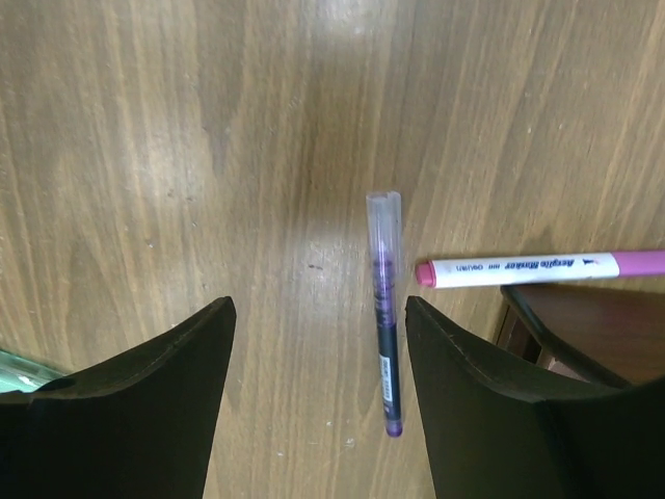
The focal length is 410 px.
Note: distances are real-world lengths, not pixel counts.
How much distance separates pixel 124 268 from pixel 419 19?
0.546 feet

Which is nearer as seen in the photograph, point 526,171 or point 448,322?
point 448,322

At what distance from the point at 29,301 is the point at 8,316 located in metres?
0.015

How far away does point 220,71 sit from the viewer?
157 mm

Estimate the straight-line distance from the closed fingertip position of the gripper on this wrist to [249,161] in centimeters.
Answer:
6.9

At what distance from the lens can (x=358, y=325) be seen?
20.8cm

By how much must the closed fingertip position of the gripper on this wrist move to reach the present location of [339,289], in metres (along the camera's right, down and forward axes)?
(0.008, -0.001, 0.050)

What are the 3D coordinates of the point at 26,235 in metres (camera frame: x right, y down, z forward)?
(-0.139, -0.007, 0.182)

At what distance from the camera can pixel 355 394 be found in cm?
22.7

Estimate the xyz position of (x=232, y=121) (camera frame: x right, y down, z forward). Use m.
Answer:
(-0.042, -0.053, 0.165)

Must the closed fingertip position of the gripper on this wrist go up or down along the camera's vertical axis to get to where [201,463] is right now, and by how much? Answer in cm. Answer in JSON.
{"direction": "down", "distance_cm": 3.9}

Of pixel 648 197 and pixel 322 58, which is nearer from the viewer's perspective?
pixel 322 58

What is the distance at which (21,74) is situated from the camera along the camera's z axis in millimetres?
155

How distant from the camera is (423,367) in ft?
0.390

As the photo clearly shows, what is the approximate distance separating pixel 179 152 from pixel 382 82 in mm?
88

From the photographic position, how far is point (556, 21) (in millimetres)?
154

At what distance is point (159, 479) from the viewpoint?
0.282ft

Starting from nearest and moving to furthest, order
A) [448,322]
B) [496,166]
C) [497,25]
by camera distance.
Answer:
[448,322] < [497,25] < [496,166]

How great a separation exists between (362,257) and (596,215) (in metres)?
0.111

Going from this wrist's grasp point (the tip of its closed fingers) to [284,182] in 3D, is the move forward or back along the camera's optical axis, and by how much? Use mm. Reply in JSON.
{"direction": "forward", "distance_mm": 27}

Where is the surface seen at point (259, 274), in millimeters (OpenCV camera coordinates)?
(-36, 11, 194)

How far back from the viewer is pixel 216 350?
126mm

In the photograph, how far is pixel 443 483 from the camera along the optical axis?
99mm

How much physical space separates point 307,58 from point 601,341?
0.158m

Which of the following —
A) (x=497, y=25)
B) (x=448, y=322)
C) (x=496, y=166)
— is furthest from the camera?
(x=496, y=166)

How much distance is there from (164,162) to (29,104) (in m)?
0.055
